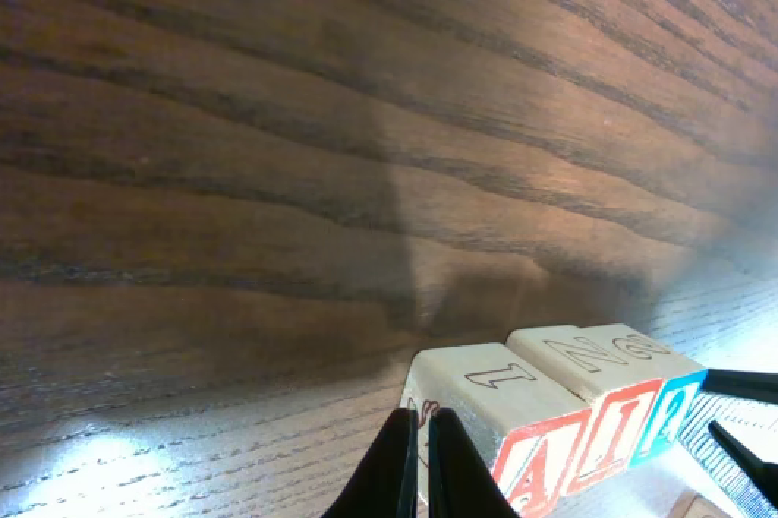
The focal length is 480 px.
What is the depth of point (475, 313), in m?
0.115
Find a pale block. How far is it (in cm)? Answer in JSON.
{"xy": [602, 373], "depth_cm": 11.2}
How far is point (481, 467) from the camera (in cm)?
6.8
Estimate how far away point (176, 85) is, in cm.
6.2
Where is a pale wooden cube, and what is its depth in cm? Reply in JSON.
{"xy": [665, 365], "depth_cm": 12.9}
